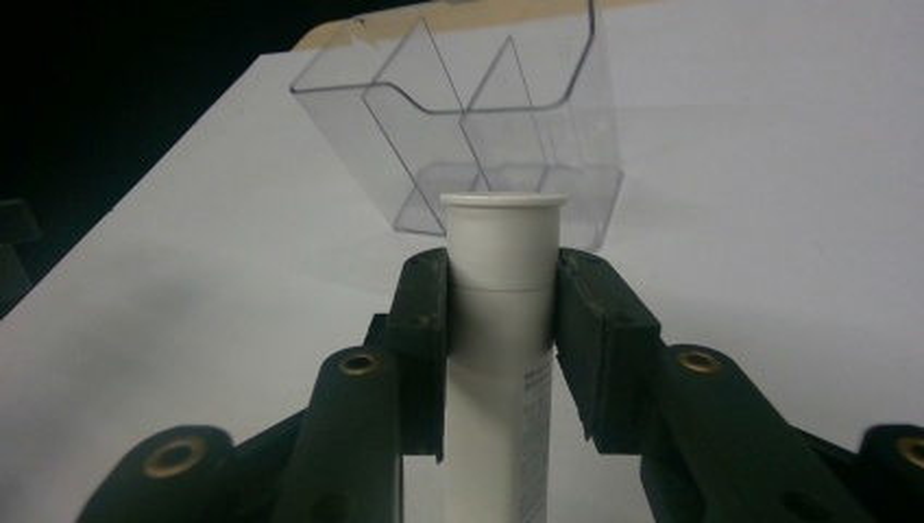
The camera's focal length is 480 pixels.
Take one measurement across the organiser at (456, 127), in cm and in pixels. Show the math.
Actual size ≈ 13.6 cm
Edge pixels: (319, 125), (615, 125)
Size in pixels = 615 - 319 = 296 px
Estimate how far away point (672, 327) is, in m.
0.190
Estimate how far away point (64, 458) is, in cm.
27.4
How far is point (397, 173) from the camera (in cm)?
22.9
